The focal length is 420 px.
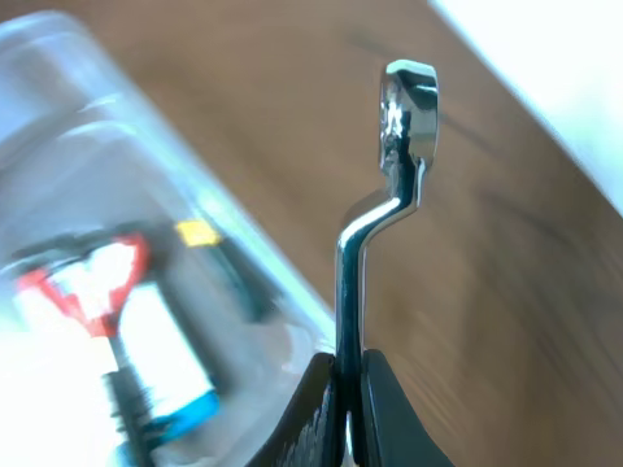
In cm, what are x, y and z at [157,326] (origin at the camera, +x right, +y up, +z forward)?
(-11.3, -6.8, 31.8)

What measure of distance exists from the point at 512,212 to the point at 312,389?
37.3 cm

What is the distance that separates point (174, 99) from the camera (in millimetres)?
376

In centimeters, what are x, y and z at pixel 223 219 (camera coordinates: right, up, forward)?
(-7.3, 1.2, 36.3)

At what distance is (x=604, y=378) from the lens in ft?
1.227

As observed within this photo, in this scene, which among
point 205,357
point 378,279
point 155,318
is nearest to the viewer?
point 155,318

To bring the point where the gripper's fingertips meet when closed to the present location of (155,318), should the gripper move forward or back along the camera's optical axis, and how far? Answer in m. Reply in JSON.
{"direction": "forward", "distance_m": 0.224}

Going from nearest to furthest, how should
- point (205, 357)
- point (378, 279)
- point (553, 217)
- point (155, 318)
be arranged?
point (155, 318)
point (205, 357)
point (378, 279)
point (553, 217)

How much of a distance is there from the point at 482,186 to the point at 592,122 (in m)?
0.109

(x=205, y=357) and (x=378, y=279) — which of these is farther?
(x=378, y=279)

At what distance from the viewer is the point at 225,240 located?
36.0 cm

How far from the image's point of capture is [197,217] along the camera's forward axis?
361 mm

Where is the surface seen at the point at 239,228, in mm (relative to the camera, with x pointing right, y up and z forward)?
(-60, 4, 363)

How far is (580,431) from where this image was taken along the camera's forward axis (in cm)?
36.5

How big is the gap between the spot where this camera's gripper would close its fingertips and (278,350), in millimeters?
266

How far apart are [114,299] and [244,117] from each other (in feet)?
0.604

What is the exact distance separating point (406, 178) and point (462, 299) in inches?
12.79

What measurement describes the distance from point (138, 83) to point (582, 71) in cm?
38.1

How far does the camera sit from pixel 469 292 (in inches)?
14.74

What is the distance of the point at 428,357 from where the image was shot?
0.363 meters

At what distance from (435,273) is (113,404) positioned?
273mm

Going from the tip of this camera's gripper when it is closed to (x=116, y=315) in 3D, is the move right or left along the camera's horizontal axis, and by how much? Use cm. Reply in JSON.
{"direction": "left", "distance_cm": 14.7}

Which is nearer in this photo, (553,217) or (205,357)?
(205,357)

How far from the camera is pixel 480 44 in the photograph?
405 millimetres

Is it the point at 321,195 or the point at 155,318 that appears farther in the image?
the point at 321,195

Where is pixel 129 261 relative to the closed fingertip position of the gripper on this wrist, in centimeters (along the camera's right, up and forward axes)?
(-14.2, 1.4, 23.0)

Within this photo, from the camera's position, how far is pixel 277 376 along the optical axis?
0.348 m
